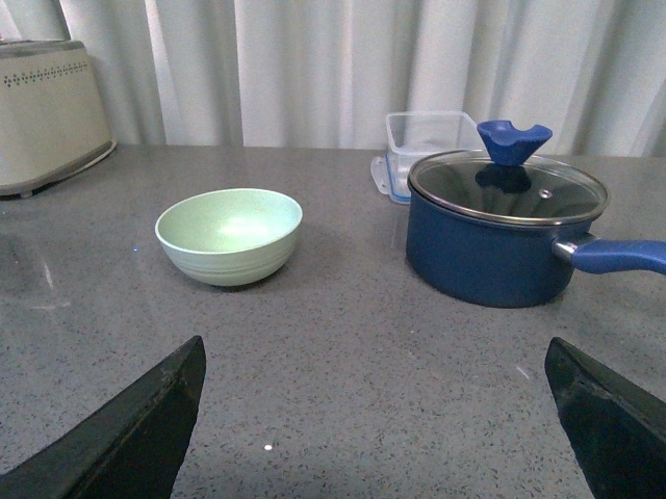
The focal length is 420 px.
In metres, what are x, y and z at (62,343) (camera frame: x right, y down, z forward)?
(-0.210, 0.069, 0.319)

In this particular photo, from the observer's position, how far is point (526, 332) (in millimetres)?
330

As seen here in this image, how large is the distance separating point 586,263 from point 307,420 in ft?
0.74

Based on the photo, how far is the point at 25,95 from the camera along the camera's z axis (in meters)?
0.54

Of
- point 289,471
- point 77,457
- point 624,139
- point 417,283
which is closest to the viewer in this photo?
point 77,457

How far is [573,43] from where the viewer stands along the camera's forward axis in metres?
0.63

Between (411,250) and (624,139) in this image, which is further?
(624,139)

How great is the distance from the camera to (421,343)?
0.32 meters

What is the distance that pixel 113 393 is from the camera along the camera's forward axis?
278 millimetres

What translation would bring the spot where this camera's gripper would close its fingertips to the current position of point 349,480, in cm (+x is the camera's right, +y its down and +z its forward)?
(0.1, 10.2, 12.6)

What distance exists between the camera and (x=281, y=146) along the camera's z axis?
77.8 cm

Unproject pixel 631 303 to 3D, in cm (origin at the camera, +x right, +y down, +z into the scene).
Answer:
(26.4, 4.3, 36.3)

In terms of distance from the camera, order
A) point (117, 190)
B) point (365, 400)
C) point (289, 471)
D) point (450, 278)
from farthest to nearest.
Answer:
point (117, 190) > point (450, 278) > point (365, 400) > point (289, 471)

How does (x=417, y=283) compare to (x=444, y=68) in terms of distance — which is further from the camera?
(x=444, y=68)

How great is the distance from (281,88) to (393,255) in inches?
17.07

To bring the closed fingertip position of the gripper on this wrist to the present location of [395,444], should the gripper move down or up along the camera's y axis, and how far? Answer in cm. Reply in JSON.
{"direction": "down", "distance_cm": 9.0}

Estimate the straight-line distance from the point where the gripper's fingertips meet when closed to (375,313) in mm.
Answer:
253

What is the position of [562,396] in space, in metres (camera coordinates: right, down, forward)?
(0.052, 0.032, 0.093)

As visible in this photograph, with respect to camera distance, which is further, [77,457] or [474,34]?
[474,34]

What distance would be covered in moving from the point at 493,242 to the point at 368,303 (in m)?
0.12

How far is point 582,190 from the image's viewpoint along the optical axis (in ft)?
1.14

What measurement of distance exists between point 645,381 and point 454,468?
0.16 meters

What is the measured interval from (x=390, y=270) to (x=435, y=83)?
0.41 m

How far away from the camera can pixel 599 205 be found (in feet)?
1.07

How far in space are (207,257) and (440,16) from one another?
1.751 ft

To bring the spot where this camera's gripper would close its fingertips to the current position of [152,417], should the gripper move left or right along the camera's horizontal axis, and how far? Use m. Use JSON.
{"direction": "left", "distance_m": 0.041}

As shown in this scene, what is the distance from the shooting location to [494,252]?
32.4 centimetres
